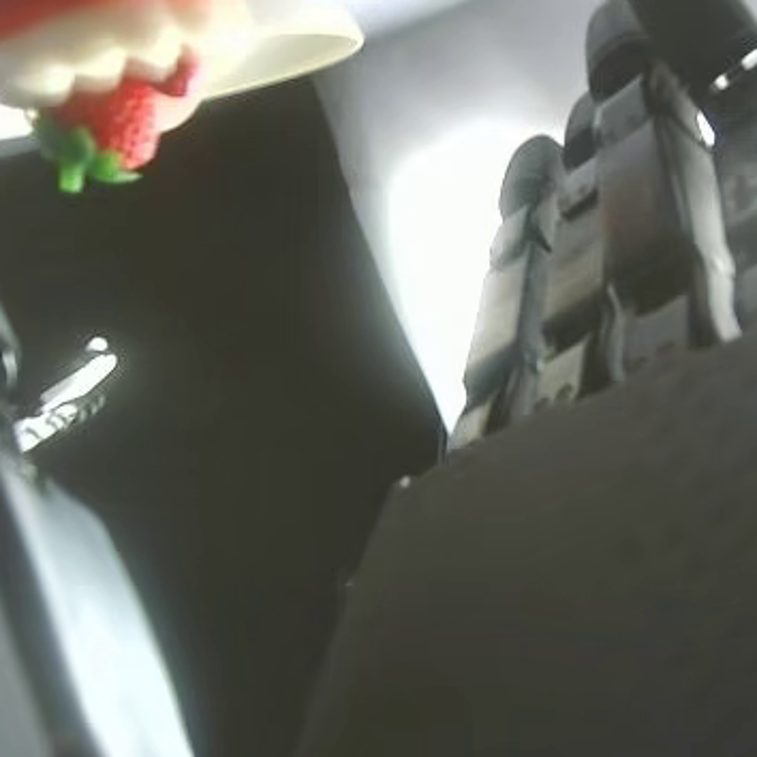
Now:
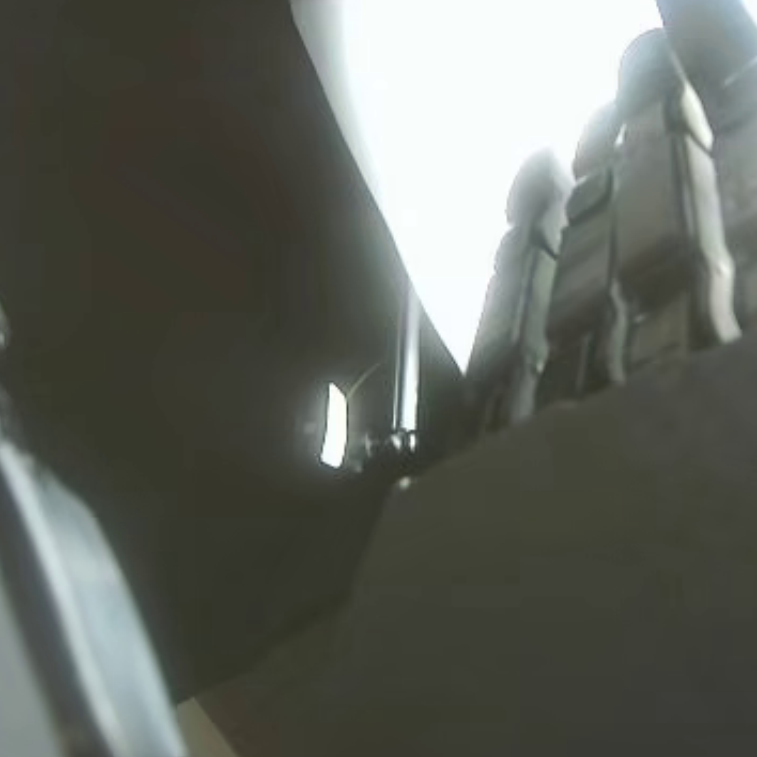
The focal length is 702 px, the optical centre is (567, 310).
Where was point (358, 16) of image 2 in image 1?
[410, 204]
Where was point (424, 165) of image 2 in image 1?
[466, 333]
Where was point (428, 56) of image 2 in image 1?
[472, 239]
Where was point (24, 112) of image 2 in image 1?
[104, 285]
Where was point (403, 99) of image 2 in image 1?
[448, 275]
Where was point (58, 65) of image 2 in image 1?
[139, 244]
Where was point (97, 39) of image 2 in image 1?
[175, 221]
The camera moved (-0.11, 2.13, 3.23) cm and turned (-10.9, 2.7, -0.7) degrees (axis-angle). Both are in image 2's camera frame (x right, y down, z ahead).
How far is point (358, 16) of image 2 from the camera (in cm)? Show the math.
Same point in image 1: (410, 204)
Lens distortion: small
Without the rotation = (410, 204) rotated by (10.9, -2.7, 0.7) degrees = (368, 57)
Shift in y = 57 − 16 = 41 px
Pixels from centre = 57 − 310 = -253 px
Depth = (focal length × move down − pixels from centre × move ahead) ÷ shift = (702 × 2.13 − (-253) × 3.23) ÷ 41 = (1495.26 − (-817.19)) ÷ 41 = 2312.45 ÷ 41 = 56.4 cm
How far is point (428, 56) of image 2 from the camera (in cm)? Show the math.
Same point in image 1: (472, 239)
Lens distortion: small
Without the rotation = (472, 239) rotated by (10.9, -2.7, 0.7) degrees = (435, 97)
Shift in y = 97 − 56 = 41 px
Pixels from centre = 97 − 310 = -213 px
Depth = (focal length × move down − pixels from centre × move ahead) ÷ shift = (702 × 2.13 − (-213) × 3.23) ÷ 41 = (1495.26 − (-687.99)) ÷ 41 = 2183.25 ÷ 41 = 53.2 cm
